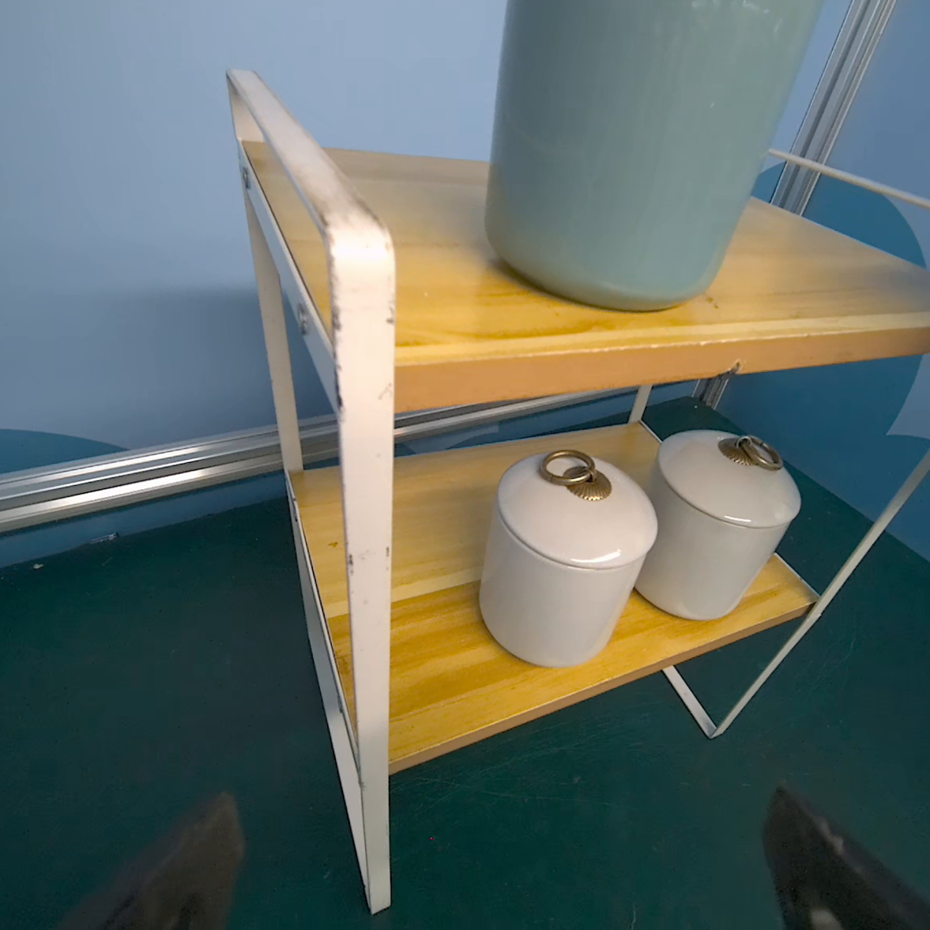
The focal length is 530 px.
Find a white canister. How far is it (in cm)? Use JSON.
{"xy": [575, 520], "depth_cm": 22.1}
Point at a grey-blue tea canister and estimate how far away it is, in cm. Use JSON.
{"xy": [644, 72], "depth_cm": 11.2}
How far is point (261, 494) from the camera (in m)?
0.535
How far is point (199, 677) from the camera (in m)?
0.385
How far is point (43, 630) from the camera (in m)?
0.394
